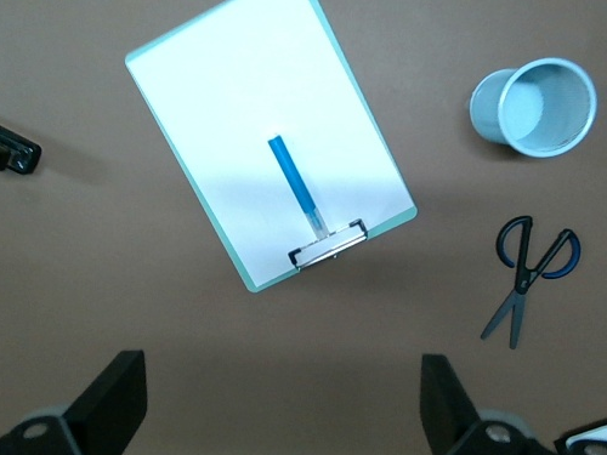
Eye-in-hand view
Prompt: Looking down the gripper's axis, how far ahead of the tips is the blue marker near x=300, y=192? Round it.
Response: 15 in

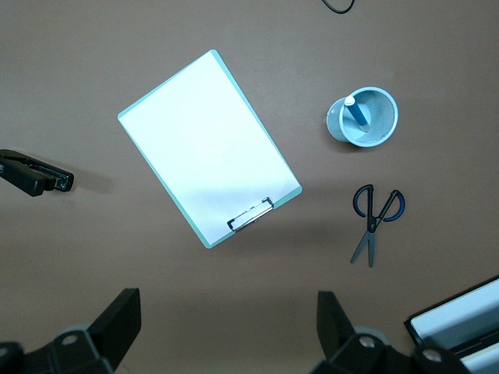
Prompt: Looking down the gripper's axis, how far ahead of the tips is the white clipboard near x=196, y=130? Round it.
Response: 16 in

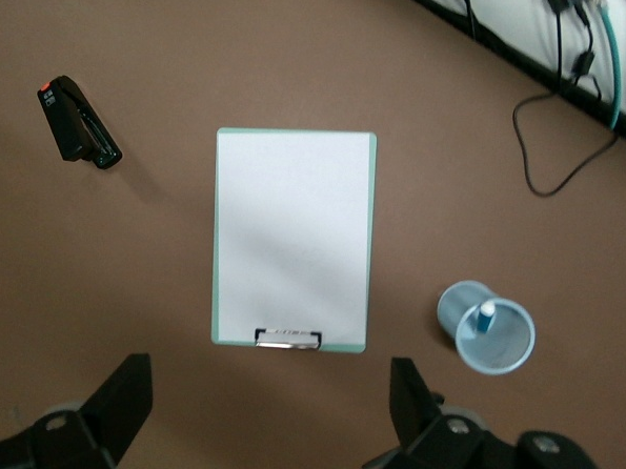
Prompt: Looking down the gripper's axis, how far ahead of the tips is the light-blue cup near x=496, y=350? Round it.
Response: 13 in

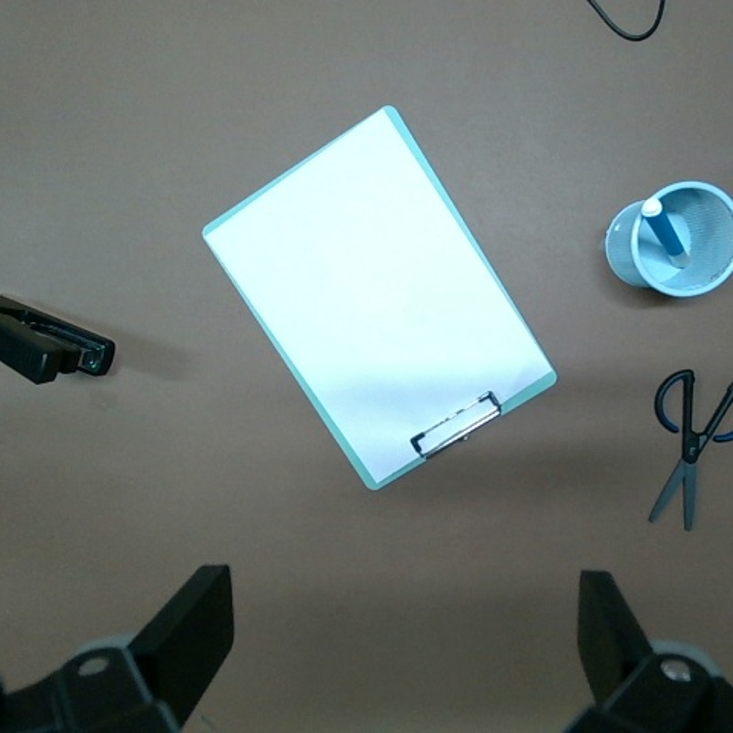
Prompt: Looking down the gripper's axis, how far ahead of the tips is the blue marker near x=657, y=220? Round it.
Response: 12 in

